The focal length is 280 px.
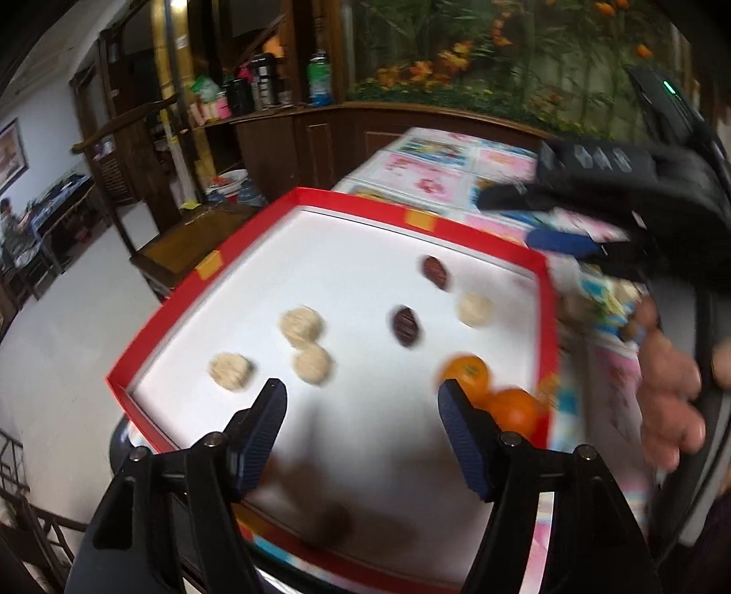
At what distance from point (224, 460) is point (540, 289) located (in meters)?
0.241

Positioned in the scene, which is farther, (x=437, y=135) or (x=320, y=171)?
(x=320, y=171)

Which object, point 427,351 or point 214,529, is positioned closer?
point 214,529

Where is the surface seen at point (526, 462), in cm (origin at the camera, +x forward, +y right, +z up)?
(6.1, 4.6, -4.3)

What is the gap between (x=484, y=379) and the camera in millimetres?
138

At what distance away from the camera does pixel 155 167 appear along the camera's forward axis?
69.8 cm

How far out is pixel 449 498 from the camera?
11.8cm

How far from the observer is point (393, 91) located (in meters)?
1.036

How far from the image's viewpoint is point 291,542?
3.70 inches

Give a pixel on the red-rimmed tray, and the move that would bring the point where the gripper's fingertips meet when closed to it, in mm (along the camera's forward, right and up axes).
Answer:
(157, 315), offset (35, -149, 30)

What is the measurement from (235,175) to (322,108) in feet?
2.550

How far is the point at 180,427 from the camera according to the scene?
139mm

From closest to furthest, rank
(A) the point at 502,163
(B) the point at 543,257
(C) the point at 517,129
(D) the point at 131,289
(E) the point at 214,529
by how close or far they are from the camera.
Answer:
(E) the point at 214,529 < (B) the point at 543,257 < (A) the point at 502,163 < (C) the point at 517,129 < (D) the point at 131,289

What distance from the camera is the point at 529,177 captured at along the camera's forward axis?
1.346 ft

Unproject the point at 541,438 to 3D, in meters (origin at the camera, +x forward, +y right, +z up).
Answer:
(0.116, 0.095, -0.069)

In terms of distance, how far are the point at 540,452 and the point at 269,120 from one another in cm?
156.5

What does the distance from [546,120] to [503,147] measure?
2.705ft

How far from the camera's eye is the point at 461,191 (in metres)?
0.350
